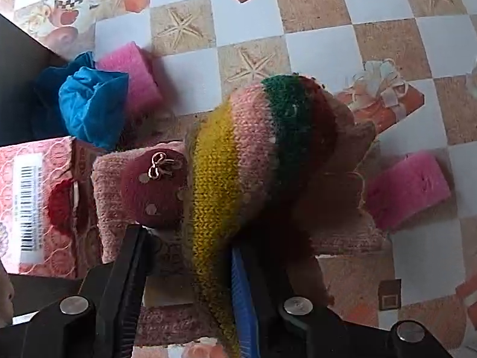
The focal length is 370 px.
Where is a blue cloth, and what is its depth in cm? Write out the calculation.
Pixel: (91, 95)
Opposite edges: (58, 102), (124, 113)
Apparent span = √((124 − 58)² + (113 − 102)²) = 67 px
Real span ≈ 5.8 cm
Depth = focal length × real span ÷ apparent span = 370 × 5.8 ÷ 67 = 32.0 cm
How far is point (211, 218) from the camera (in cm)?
10.6
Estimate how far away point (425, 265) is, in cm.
24.6
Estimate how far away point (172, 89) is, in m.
0.346
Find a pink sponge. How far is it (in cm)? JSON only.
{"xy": [412, 185], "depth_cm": 25.1}
